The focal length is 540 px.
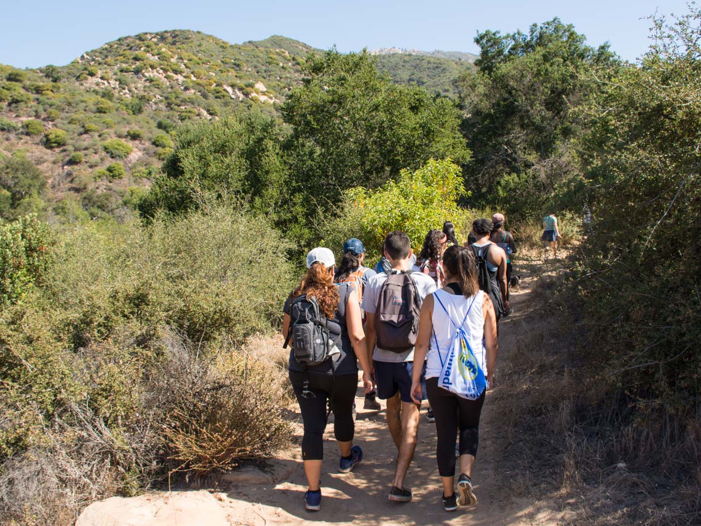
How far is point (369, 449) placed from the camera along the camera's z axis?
16.1 feet

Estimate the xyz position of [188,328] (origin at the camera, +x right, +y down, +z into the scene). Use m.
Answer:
(-2.14, 0.87, 7.21)

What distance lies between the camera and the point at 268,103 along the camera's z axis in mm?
49839

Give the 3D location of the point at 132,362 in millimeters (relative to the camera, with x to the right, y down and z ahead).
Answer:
(-2093, 958, 5230)

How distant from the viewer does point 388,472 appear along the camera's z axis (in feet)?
14.8

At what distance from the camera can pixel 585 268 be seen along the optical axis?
518 cm

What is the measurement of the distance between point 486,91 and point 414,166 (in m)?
7.88

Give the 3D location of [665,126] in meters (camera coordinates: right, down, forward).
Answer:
(2.77, -1.20, 4.76)

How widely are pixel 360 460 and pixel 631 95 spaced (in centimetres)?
411

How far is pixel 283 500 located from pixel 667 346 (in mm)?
3148

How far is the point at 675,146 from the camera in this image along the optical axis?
15.2 feet

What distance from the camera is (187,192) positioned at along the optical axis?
17249 mm

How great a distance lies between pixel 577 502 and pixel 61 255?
8.18 metres

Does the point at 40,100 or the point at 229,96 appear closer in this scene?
the point at 40,100

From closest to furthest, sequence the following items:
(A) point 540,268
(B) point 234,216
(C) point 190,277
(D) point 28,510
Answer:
(D) point 28,510
(A) point 540,268
(C) point 190,277
(B) point 234,216

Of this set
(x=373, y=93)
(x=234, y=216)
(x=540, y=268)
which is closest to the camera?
(x=540, y=268)

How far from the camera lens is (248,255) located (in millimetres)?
10841

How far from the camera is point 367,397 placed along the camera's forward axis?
5.69 metres

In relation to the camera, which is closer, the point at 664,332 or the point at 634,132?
the point at 664,332

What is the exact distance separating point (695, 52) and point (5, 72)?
179 feet

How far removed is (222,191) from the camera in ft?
47.6

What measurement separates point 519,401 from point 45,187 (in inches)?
1333

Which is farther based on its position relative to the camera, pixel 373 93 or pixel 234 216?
pixel 373 93
